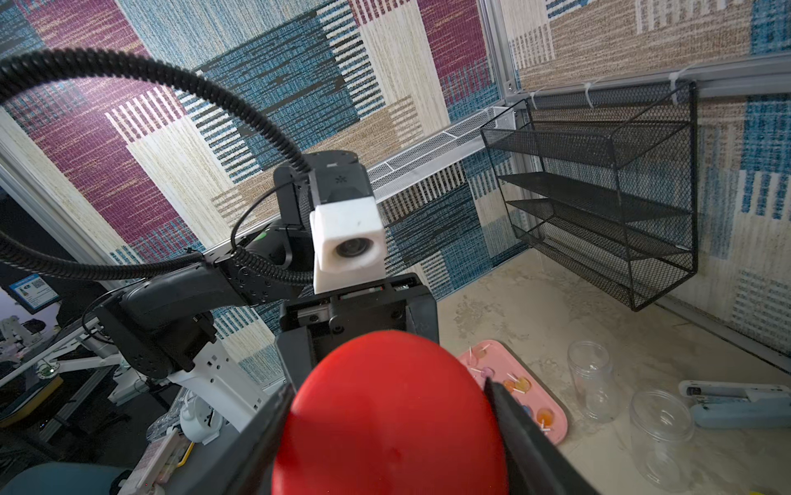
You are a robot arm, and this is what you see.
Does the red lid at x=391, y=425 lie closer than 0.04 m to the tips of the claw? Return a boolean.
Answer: true
